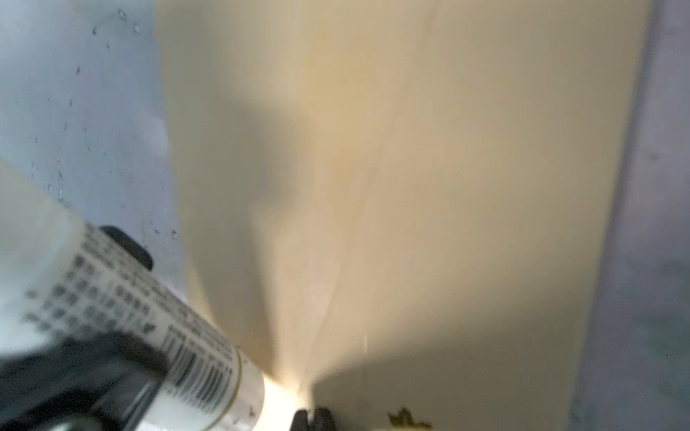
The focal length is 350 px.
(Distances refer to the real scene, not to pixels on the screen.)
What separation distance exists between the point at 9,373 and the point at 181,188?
0.234ft

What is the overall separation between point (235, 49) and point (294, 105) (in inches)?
0.90

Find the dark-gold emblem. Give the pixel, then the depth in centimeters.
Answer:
[407, 420], 8.0 centimeters

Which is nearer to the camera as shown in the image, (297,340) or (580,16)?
(580,16)

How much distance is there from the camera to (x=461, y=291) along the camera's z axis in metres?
0.068

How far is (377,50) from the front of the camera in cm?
6.8

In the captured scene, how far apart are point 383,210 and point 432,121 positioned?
0.019m

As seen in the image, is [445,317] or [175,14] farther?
[175,14]

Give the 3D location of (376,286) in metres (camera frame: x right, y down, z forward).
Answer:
(0.006, 0.015, 0.077)

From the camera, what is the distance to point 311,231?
0.275ft

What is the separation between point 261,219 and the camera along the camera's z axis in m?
0.092

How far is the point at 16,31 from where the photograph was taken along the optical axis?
16.0 cm

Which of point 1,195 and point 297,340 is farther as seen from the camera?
point 297,340

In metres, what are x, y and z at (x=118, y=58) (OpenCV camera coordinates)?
(-0.080, -0.052, 0.117)

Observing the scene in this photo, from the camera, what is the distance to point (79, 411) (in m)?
0.052

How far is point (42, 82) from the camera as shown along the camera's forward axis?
0.155 meters

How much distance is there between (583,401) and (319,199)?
5.9 centimetres

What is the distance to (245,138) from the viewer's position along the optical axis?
90mm
